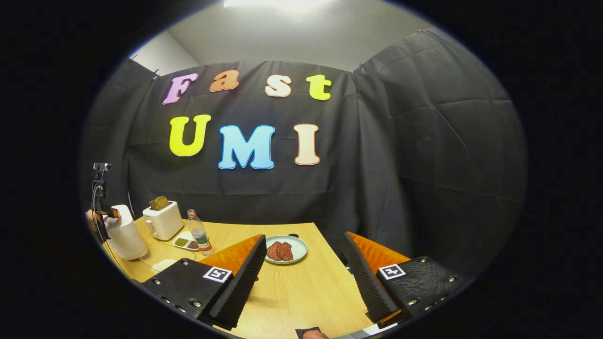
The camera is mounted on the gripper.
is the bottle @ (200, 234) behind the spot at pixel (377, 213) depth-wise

No

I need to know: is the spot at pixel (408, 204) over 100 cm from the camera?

No

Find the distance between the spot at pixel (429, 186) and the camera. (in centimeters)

50 cm

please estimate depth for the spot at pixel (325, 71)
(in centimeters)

100 cm

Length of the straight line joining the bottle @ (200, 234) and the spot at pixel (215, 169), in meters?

0.53 m

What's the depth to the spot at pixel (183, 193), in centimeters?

78 cm

